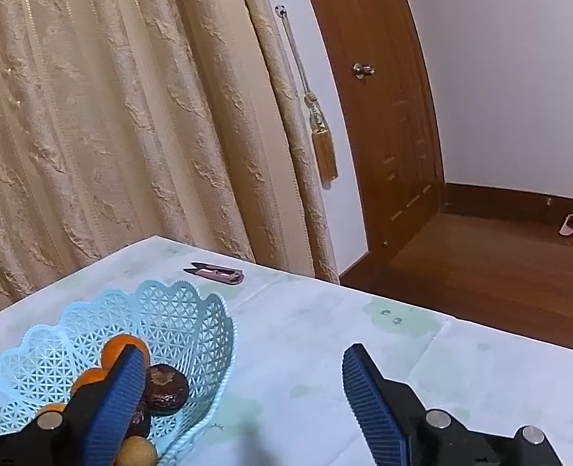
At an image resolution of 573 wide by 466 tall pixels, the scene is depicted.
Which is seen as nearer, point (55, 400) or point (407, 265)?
point (55, 400)

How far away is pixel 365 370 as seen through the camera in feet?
0.316

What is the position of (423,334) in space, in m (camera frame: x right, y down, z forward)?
(0.098, 0.069, 0.227)

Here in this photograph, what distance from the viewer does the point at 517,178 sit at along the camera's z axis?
182.4 cm

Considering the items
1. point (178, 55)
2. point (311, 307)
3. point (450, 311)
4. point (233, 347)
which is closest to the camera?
point (233, 347)

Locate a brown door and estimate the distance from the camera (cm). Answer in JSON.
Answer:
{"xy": [381, 76], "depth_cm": 157.6}

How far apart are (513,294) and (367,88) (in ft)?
3.697

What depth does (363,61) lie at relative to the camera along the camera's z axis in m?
1.458

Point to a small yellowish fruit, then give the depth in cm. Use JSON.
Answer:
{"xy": [137, 458], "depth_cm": 14.4}

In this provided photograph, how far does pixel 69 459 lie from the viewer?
5.4cm

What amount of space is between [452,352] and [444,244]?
180.9cm

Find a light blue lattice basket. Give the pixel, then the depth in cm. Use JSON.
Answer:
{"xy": [187, 321], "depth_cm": 25.2}

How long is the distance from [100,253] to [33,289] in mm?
161

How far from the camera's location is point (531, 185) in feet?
5.788

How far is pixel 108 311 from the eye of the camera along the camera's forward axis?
27.1cm

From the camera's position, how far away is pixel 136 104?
2.245 feet

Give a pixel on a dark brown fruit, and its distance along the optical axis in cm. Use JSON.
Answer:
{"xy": [164, 388], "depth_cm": 19.7}

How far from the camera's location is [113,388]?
0.265 feet

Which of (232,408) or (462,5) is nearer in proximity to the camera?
(232,408)

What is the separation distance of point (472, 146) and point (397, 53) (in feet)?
2.491

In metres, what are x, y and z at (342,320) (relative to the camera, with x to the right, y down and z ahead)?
(0.044, 0.067, 0.265)
